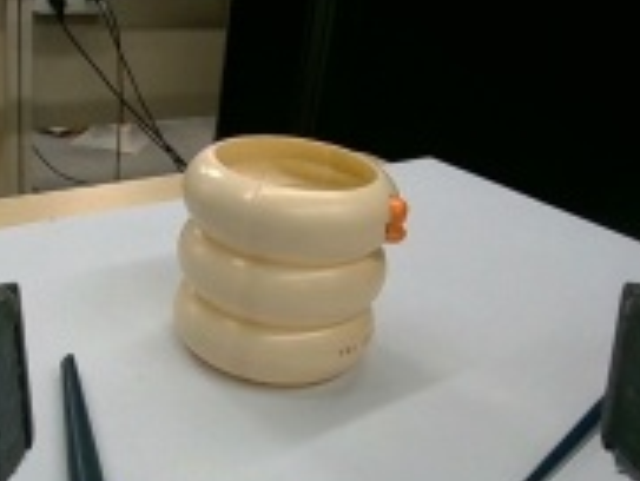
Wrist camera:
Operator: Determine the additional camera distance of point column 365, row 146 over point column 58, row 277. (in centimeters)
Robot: 114 centimetres
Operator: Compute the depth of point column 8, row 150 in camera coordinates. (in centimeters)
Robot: 172 centimetres
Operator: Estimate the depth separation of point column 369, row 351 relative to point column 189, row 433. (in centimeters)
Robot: 9 centimetres
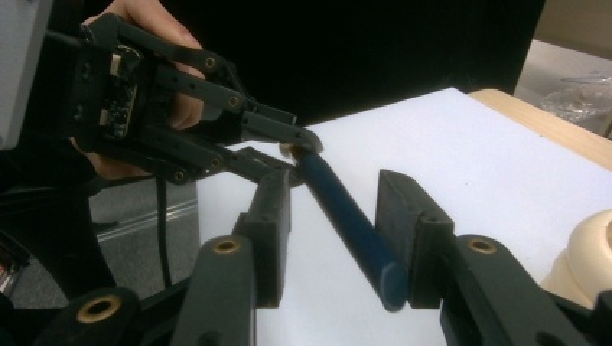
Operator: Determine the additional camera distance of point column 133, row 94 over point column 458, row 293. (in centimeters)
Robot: 9 centimetres
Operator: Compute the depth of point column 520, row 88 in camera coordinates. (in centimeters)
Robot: 187 centimetres
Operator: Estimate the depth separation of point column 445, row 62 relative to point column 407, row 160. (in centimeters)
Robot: 67 centimetres
